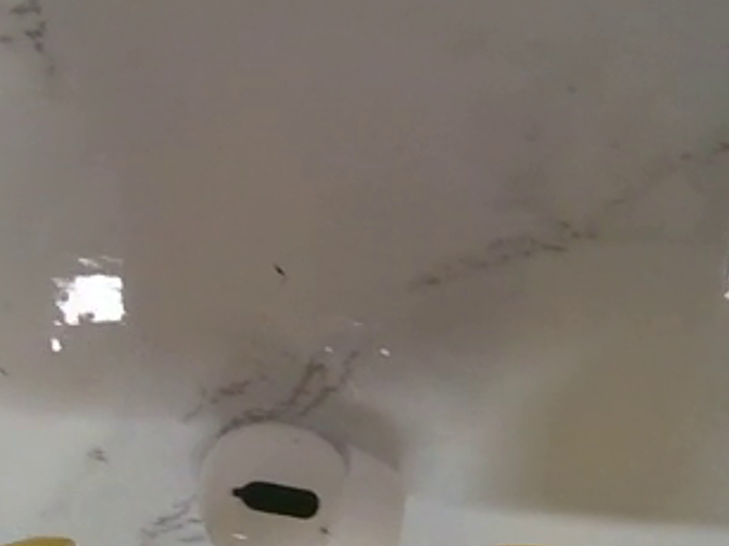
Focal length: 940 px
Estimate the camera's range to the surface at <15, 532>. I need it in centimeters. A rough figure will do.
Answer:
~12 centimeters
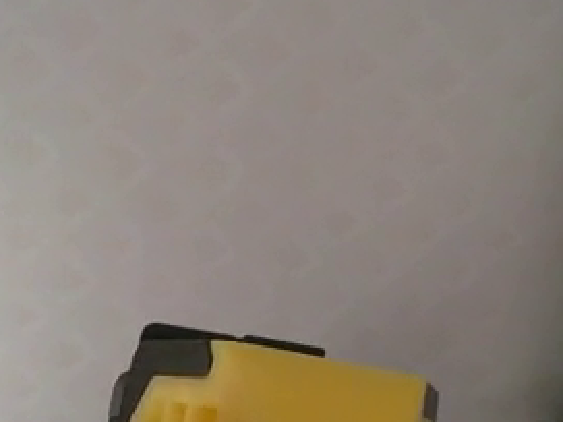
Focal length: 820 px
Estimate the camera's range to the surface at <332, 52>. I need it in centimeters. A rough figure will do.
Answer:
~69 centimeters
